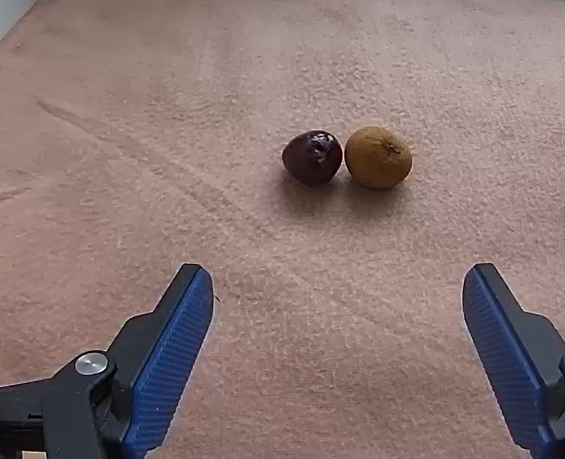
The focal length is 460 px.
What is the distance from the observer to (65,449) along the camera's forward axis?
0.062 m

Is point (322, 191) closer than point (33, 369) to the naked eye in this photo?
No

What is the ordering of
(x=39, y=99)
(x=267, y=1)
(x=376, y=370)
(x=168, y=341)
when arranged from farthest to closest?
(x=267, y=1) > (x=39, y=99) > (x=376, y=370) > (x=168, y=341)

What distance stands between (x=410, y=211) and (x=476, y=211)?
0.029m

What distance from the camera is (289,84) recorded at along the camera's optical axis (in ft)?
0.751

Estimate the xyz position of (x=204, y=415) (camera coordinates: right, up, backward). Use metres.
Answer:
(-0.026, -0.060, -0.138)

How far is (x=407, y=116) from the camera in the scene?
0.211m

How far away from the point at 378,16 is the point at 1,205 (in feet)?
0.792

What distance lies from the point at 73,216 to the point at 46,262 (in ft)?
0.081

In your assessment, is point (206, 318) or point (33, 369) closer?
point (206, 318)

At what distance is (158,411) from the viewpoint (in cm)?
8.5

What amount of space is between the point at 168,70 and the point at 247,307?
14.9 centimetres

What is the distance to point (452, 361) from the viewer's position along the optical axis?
141 millimetres

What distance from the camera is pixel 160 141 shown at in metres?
0.210

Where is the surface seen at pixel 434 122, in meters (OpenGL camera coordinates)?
(0.073, 0.050, -0.208)

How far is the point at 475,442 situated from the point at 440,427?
0.013 m

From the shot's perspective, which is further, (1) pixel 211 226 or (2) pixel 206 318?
(1) pixel 211 226

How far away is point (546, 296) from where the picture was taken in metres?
0.152

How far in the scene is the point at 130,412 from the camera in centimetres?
7.6

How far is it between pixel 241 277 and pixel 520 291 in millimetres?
103

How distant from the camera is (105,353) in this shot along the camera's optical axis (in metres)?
0.087

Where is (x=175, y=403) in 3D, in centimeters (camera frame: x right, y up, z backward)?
(-2.4, -3.8, -9.4)

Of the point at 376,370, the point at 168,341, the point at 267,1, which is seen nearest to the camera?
the point at 168,341
